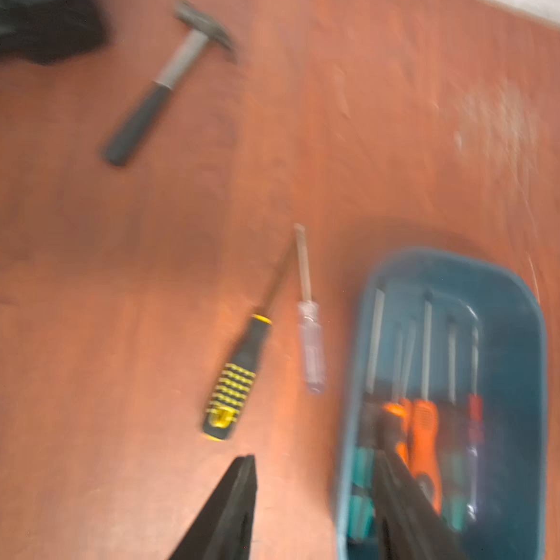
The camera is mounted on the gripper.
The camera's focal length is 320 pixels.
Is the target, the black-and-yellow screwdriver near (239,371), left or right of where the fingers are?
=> Left.
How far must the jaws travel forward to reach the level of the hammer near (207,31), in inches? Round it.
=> 13 in.
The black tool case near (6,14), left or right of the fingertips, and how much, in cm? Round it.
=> Left 23 cm.
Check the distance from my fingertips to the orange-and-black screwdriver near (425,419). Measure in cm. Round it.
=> 22 cm.
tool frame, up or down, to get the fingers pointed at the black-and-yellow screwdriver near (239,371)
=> Down.
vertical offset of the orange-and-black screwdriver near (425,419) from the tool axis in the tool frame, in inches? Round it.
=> Down 6 in.
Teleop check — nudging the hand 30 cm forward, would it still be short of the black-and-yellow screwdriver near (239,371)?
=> No.
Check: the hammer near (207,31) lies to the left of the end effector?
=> Yes.
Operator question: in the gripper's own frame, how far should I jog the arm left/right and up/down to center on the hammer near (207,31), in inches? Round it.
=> Left 4 in, then up 6 in.
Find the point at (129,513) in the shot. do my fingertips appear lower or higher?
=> Higher.
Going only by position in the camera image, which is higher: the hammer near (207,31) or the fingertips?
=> The hammer near (207,31).
